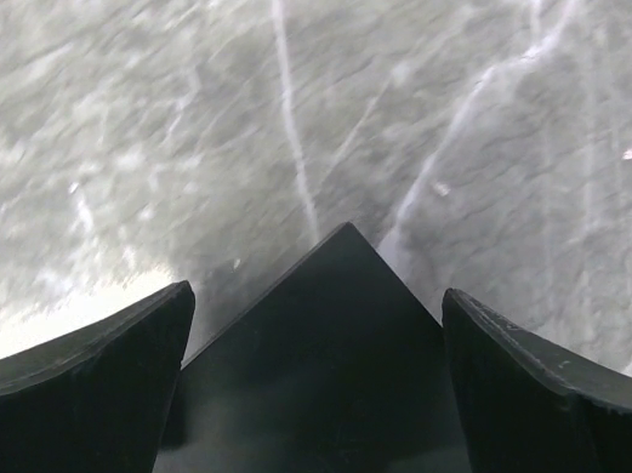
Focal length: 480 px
So how far away from us is the surface at column 507, row 416 in this picture? Reply in plain English.

Estimated at 91 millimeters.

Where along the depth axis is the surface at column 406, row 374, counting from the camera? Reply in plain English.

I'd estimate 146 millimeters.

depth from camera for the surface at column 599, row 431
Reply in plain English.

59 millimeters.

How far into the scene is the surface at column 379, row 420, counting from the camera? Reply in plain English.

Approximately 146 millimeters.

distance camera the surface at column 598, row 312
Reply in plain English.

Estimated at 176 millimeters.

I'd like to know the distance between the surface at column 305, row 446 and the surface at column 598, row 312. Reply in plain English.

My estimate is 121 millimeters.

What distance is the surface at column 6, row 301 from the camera at? Reply in plain English.

Maybe 161 millimeters.

